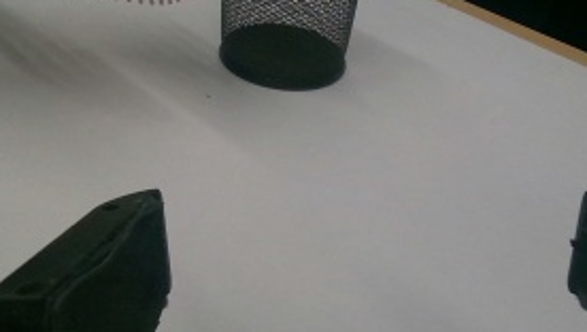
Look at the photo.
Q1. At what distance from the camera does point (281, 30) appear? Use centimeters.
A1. 26.3 cm.

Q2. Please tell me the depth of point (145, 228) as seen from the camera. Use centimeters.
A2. 8.2 cm.

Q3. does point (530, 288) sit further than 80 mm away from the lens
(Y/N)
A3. Y.

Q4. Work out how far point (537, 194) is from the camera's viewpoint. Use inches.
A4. 9.1 in.

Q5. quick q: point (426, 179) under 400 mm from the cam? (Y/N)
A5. Y.

